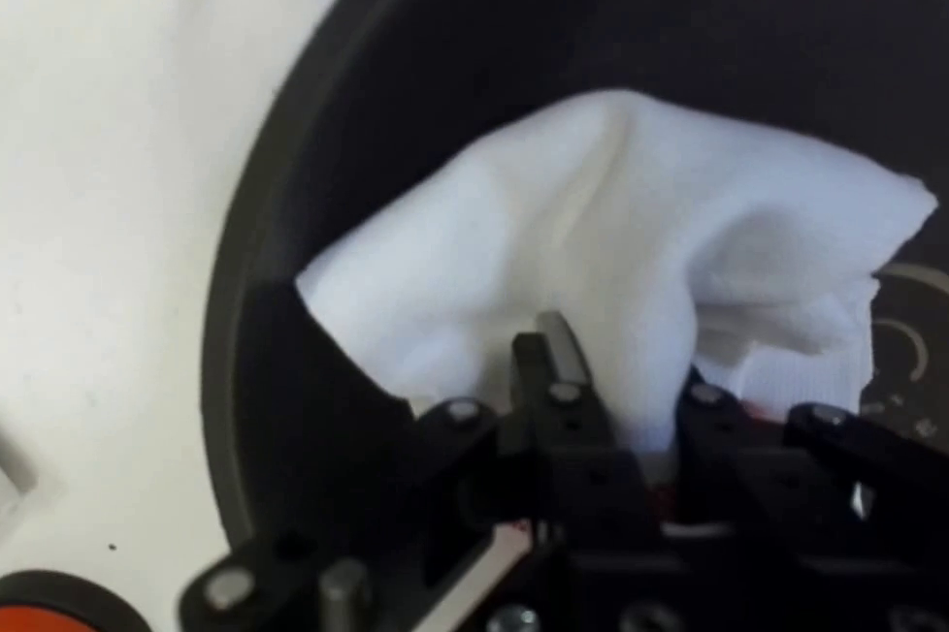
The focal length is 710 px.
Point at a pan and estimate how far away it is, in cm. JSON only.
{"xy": [711, 21], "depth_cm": 15.6}
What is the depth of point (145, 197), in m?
0.193
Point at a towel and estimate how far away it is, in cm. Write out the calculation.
Pixel: (594, 196)
Edge pixels: (384, 209), (870, 345)
Apparent span = √((870 − 384)² + (345 − 209)²) = 505 px
Actual span ≈ 11.1 cm
Depth = focal length × actual span / apparent span = 710 × 11.1 / 505 = 15.6 cm
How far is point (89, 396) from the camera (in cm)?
22.7
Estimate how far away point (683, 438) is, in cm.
12.2
